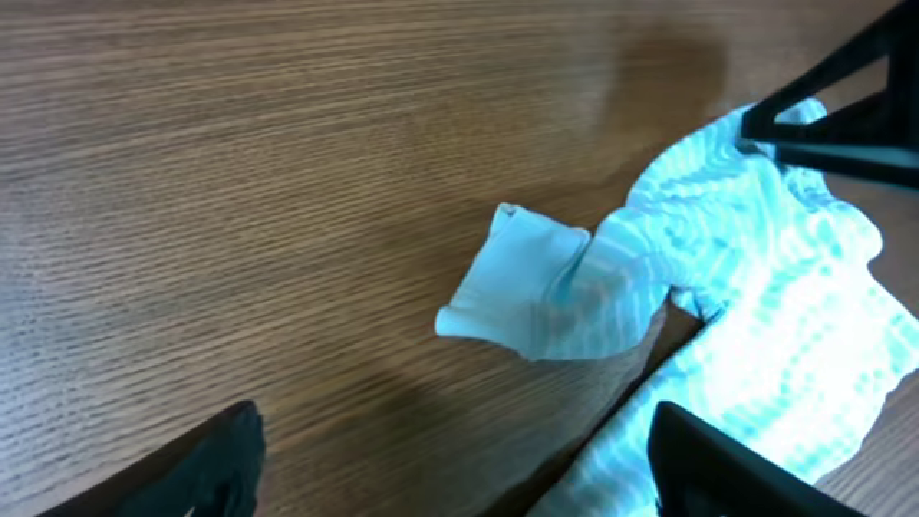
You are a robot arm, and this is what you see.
(1) How far is the striped fabric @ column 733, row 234 from my fingertips (centimeters)?
Solution: ~19.2 cm
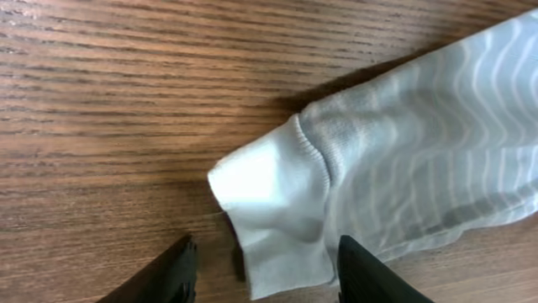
(2) How far is the pale striped garment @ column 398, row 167 from my fingertips (centimeters)?
Solution: ~6.1 cm
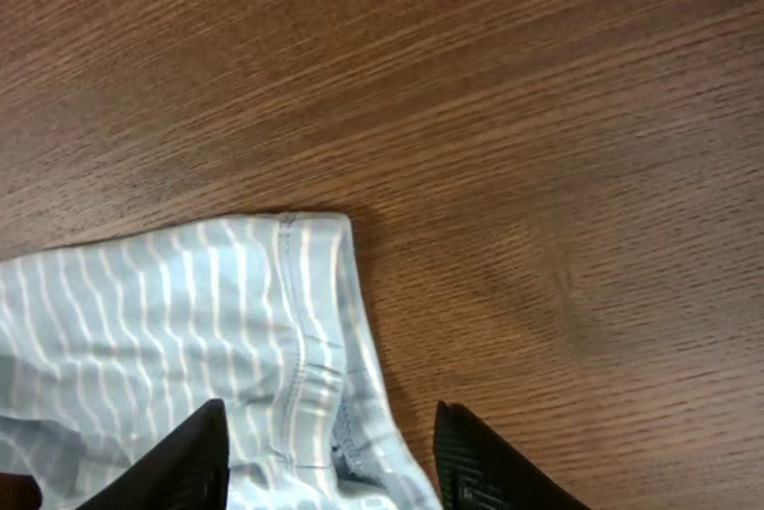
(3) How far is the striped fabric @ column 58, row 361 from my fingertips (centimeters)?
Solution: ~15.6 cm
